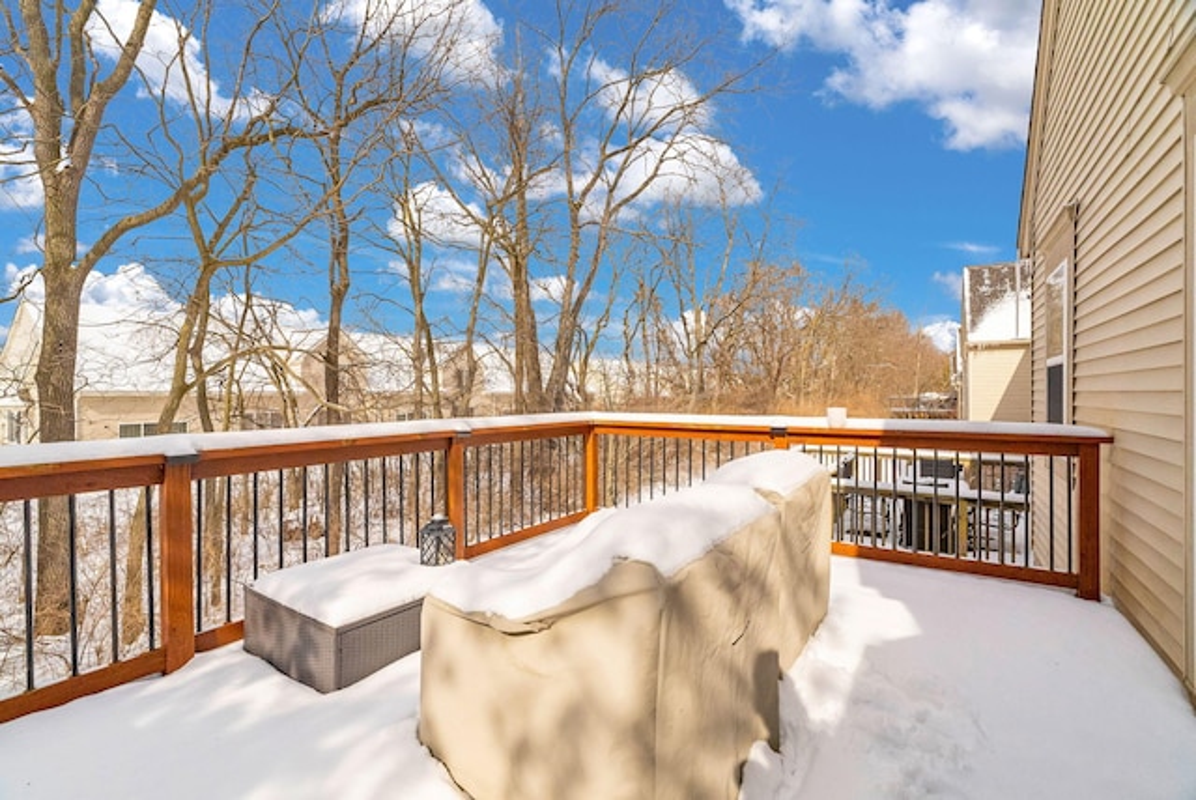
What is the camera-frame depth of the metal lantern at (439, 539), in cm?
255.5
